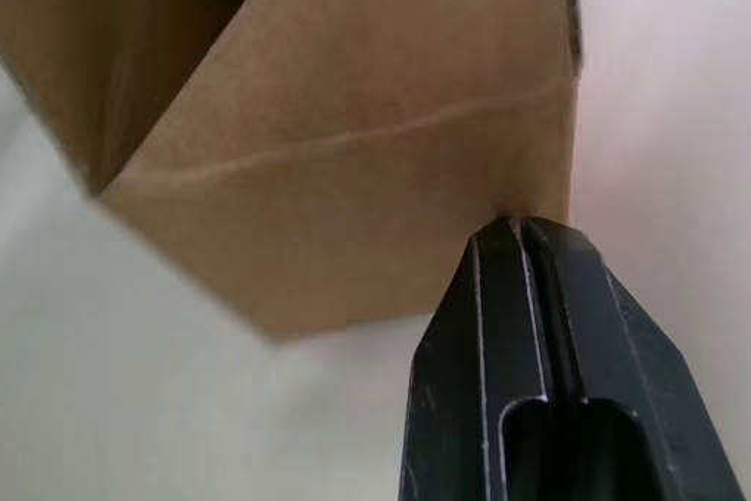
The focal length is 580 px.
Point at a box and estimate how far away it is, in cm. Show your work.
Position in the image: (304, 69)
Opposite edges: (31, 100), (573, 100)
Apparent size = 573 - 31 = 542 px
True size: about 7.6 cm
Distance from the camera = focal length * true size / apparent size = 580 * 7.6 / 542 = 8.1 cm
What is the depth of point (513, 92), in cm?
7.6
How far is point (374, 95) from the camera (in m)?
0.078
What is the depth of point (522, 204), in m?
0.092
